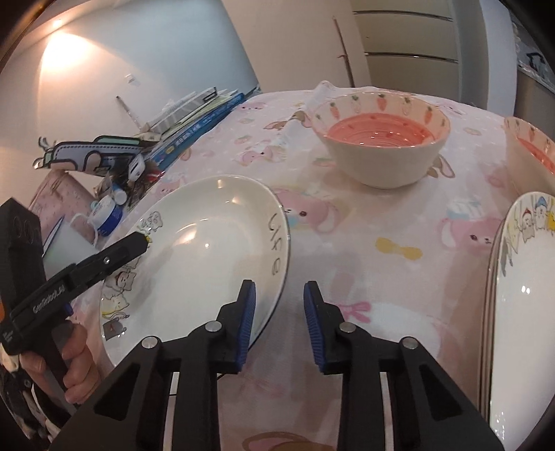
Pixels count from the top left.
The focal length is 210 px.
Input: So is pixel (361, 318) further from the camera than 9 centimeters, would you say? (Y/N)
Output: Y
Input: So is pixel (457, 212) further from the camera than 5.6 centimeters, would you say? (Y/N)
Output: Y
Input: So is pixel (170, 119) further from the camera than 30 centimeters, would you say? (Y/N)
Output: Y
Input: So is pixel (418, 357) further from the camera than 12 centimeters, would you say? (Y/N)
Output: N
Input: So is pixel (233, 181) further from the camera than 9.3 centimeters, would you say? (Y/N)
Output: Y
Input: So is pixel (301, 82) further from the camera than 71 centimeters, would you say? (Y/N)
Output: Y
